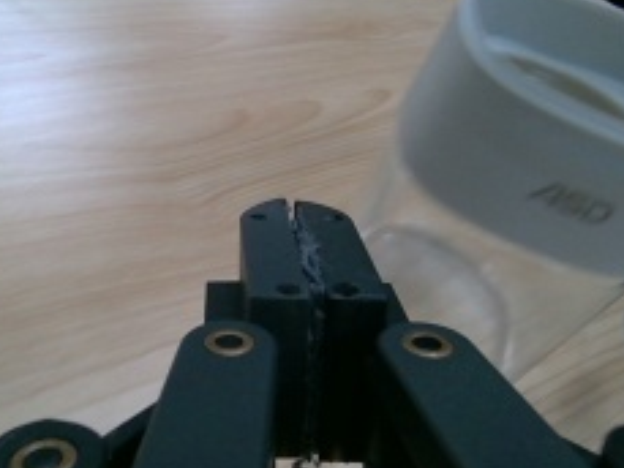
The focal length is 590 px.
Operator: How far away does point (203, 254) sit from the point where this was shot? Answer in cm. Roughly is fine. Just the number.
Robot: 21
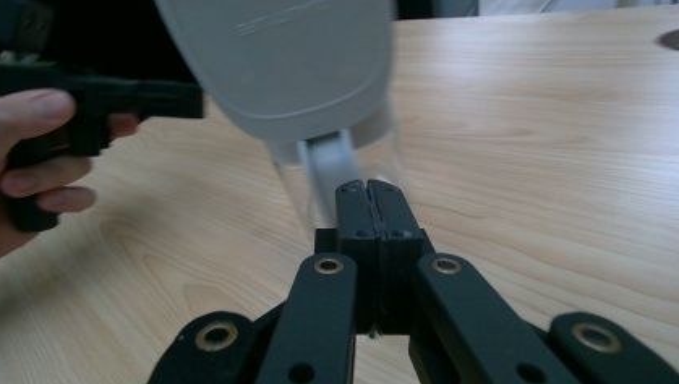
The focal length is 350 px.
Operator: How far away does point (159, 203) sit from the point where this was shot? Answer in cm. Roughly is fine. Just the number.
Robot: 32
